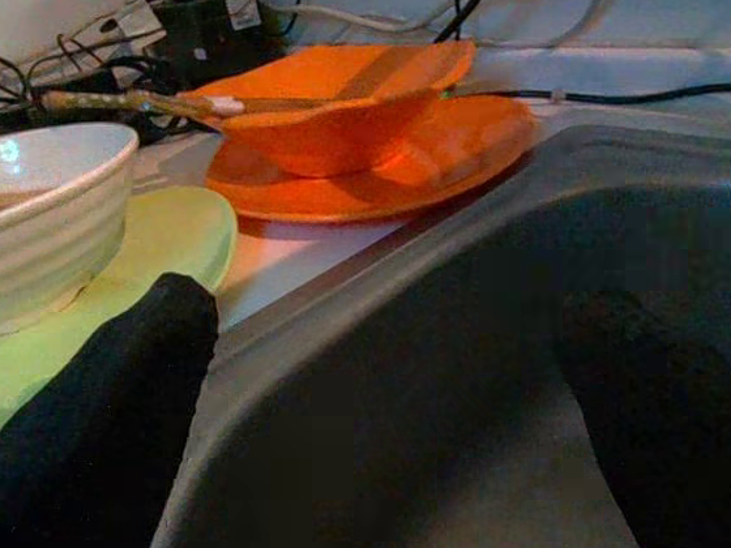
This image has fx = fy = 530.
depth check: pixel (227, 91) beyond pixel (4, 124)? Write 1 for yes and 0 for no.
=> 0
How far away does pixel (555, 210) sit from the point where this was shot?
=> 299 millimetres
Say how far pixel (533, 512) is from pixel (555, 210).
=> 186 millimetres
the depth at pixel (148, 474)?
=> 70 millimetres
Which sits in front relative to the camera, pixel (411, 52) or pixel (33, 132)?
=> pixel (33, 132)
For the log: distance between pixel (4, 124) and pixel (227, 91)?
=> 300 millimetres
